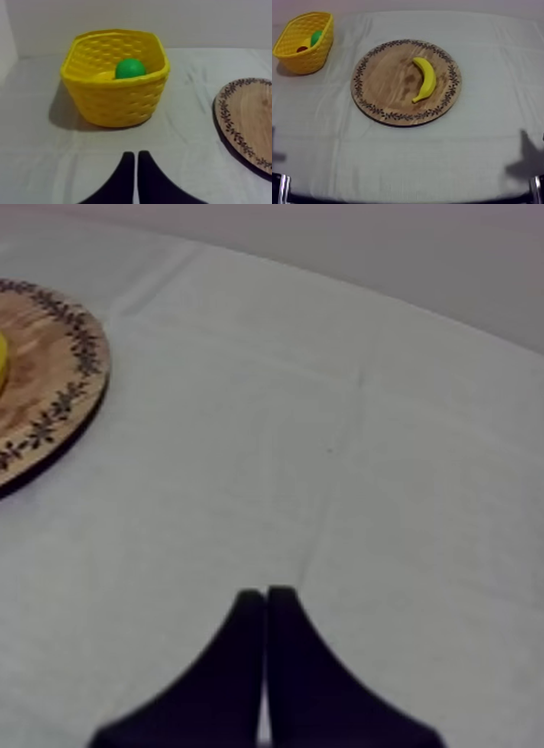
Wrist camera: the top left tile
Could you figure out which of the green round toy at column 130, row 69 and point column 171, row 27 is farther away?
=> point column 171, row 27
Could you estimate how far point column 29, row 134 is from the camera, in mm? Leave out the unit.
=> 404
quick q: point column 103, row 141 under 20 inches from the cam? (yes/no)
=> yes
